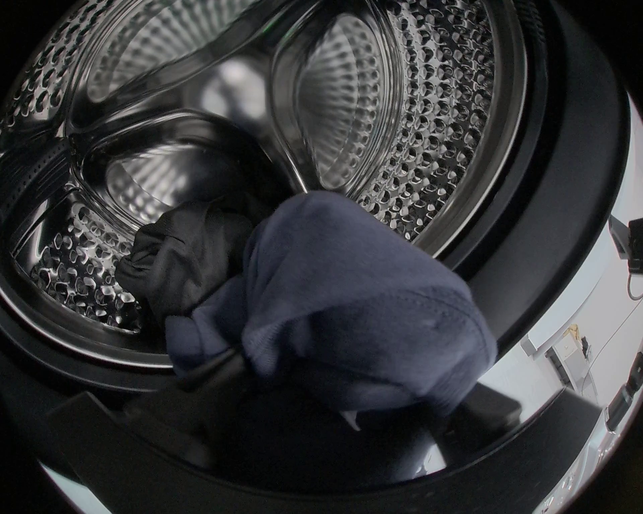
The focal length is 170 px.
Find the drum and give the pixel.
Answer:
(361, 308)

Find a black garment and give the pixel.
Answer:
[180,254]

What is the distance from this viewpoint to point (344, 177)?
31.0 centimetres

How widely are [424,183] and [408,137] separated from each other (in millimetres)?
90

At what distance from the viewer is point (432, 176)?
0.699 ft

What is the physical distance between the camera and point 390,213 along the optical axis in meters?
0.27

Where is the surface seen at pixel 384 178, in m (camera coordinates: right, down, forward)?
(0.113, -0.140, 0.285)

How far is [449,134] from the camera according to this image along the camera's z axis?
0.17 m

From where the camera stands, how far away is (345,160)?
297mm

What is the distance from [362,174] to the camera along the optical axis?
12.26 inches

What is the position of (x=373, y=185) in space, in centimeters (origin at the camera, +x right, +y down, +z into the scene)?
(9.7, -13.3, 30.2)

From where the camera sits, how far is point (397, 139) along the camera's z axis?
254 mm

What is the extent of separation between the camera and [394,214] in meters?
0.27
